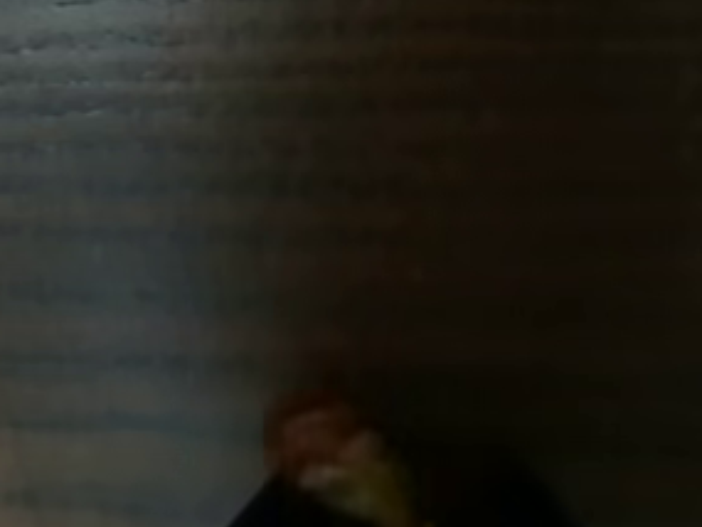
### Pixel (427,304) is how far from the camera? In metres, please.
0.084 m

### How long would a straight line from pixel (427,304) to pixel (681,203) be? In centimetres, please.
2.8 cm

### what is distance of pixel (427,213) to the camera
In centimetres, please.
8.2 cm

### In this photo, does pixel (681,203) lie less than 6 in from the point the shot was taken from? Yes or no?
yes

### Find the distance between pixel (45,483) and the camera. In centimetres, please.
9.9 cm

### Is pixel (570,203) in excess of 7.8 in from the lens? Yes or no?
no

